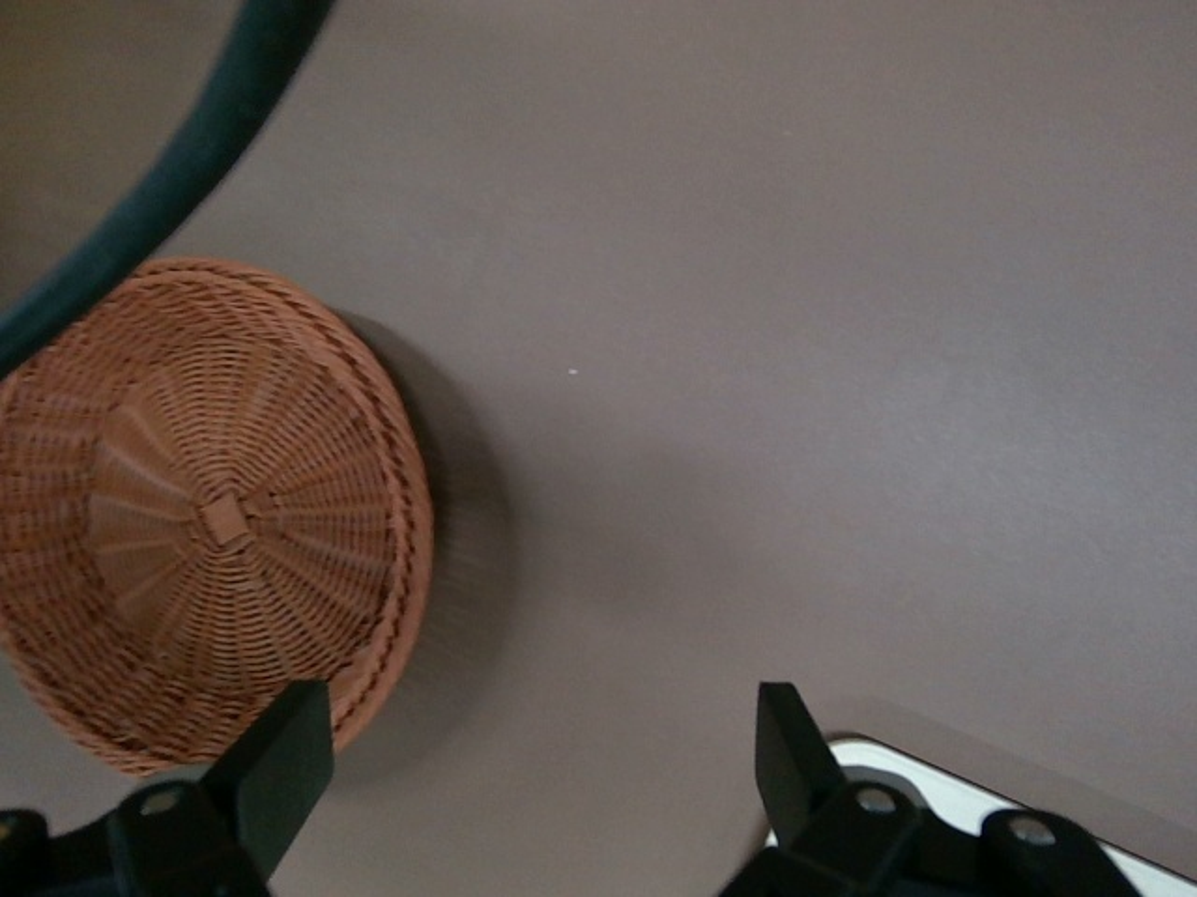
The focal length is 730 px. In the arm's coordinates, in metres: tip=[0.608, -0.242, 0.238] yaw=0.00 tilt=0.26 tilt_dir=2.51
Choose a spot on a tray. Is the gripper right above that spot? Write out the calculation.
Tray: pixel (954, 800)
Going straight down, the gripper lands at: (671, 549)
Offset right in the picture ≈ 0.141 m
Offset up in the picture ≈ -0.125 m
Picture right, in the arm's axes = (cos(yaw), sin(yaw)) = (cos(0.00), sin(0.00)) = (1.000, 0.000)
Picture up, in the arm's axes = (-sin(yaw), cos(yaw)) = (0.000, 1.000)
Move = offset right × picture right + offset up × picture up = 0.141 × (1.000, 0.000) + (-0.125) × (0.000, 1.000) = (0.141, -0.125) m
Goal = tip + move = (0.608, -0.242) + (0.141, -0.125) = (0.749, -0.367) m
Distance to move = √(0.141² + (-0.125)²) = 0.188 m
Lined up (within 0.02 m)? 0.188 ≥ 0.02, so no
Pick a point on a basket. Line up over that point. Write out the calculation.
Basket: pixel (199, 512)
Going straight down, the gripper lands at: (671, 549)
Offset right in the picture ≈ -0.283 m
Offset up in the picture ≈ 0.020 m
Picture right, in the arm's axes = (cos(yaw), sin(yaw)) = (cos(0.00), sin(0.00)) = (1.000, 0.000)
Picture up, in the arm's axes = (-sin(yaw), cos(yaw)) = (0.000, 1.000)
Move = offset right × picture right + offset up × picture up = -0.283 × (1.000, 0.000) + 0.020 × (0.000, 1.000) = (-0.283, 0.020) m
Goal = tip + move = (0.608, -0.242) + (-0.283, 0.020) = (0.325, -0.222) m
Distance to move = √((-0.283)² + 0.020²) = 0.284 m
Lined up already (within 0.02 m)? 0.284 ≥ 0.02, so no
